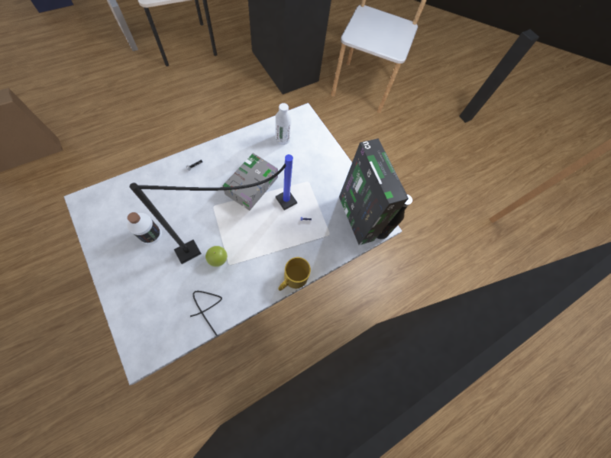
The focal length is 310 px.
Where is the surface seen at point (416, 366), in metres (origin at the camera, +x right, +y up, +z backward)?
(0.182, -0.225, -0.503)

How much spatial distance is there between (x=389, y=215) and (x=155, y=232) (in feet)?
2.277

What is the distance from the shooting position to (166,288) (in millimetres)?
920

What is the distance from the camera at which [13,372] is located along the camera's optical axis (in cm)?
150.4

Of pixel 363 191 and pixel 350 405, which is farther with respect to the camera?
pixel 363 191

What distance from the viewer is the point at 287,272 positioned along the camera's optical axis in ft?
3.175

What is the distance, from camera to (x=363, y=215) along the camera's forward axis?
0.920m

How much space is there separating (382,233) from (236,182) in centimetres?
50.8

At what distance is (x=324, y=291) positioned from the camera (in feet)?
5.889

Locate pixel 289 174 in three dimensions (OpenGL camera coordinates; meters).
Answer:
(-0.046, 0.159, -0.896)

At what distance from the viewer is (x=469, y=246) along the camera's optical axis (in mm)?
1992

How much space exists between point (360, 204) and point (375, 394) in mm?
550

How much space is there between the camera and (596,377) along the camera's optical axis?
1.739 meters

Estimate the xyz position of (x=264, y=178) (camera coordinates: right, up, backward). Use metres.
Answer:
(-0.136, 0.169, -1.024)

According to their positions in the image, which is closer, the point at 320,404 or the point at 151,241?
the point at 320,404

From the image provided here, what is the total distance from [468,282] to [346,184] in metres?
1.343

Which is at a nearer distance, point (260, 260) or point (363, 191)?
point (363, 191)

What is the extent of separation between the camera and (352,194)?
0.963m

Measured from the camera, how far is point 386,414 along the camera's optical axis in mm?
381

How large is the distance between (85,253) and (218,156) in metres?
0.521

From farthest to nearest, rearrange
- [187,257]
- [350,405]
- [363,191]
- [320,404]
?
[187,257], [363,191], [320,404], [350,405]

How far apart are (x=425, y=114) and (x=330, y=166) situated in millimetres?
1658

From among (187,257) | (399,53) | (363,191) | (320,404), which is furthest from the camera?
(399,53)
